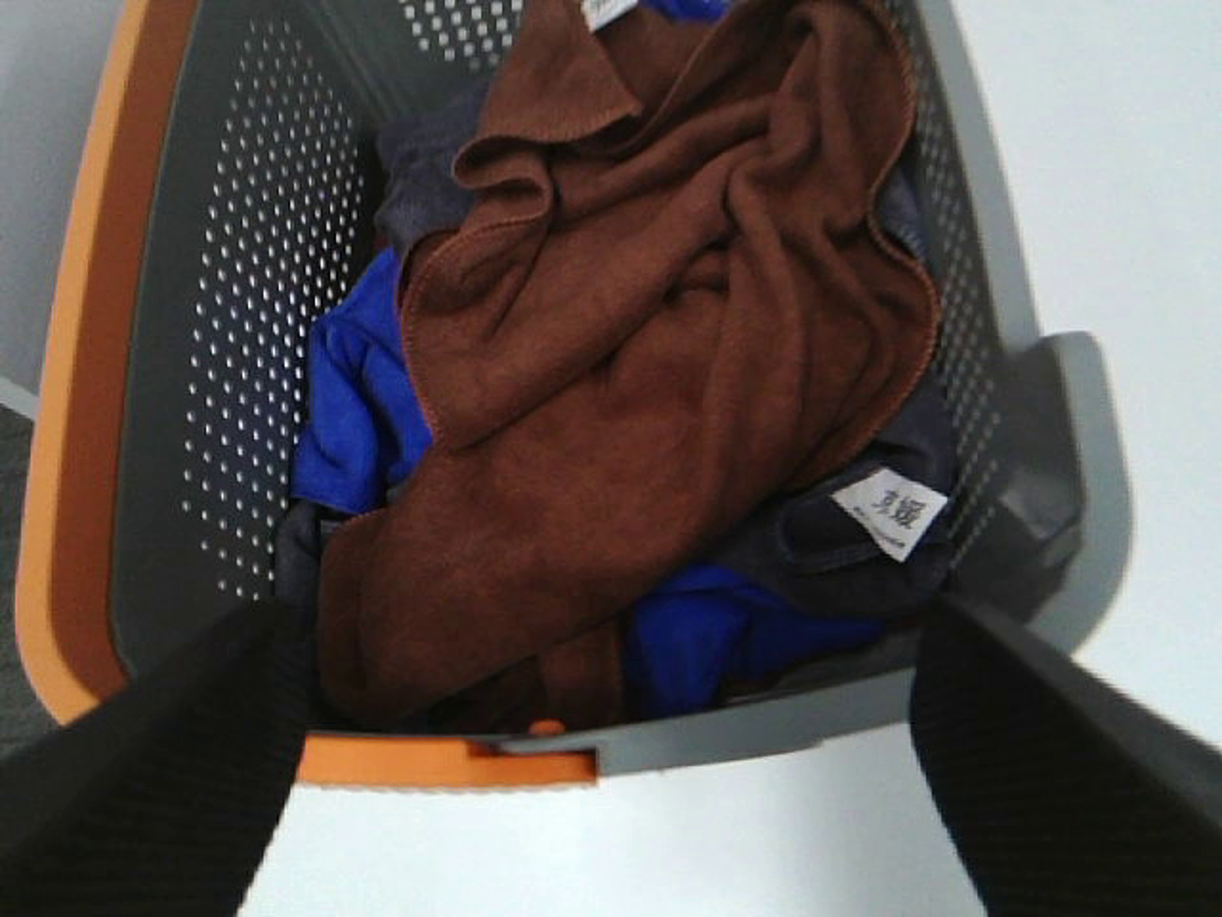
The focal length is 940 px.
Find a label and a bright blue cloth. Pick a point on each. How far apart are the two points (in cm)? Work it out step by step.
Label: pixel (890, 512), depth ≈ 32.1 cm
Bright blue cloth: pixel (354, 430), depth ≈ 36.9 cm
Difference in the image plane ≈ 19.7 cm
Depth difference = 36.9 − 32.1 = 4.8 cm
Straight-line distance = √(difference in the image plane² + depth difference²) = √(19.7² + 4.8²) = 20.3 cm
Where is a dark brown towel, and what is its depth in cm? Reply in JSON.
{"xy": [650, 363], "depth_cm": 32.1}
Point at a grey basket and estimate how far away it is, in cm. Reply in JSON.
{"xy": [230, 325], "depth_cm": 33.7}
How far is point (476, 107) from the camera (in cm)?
43.6
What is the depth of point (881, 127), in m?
0.341
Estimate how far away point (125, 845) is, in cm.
7.8
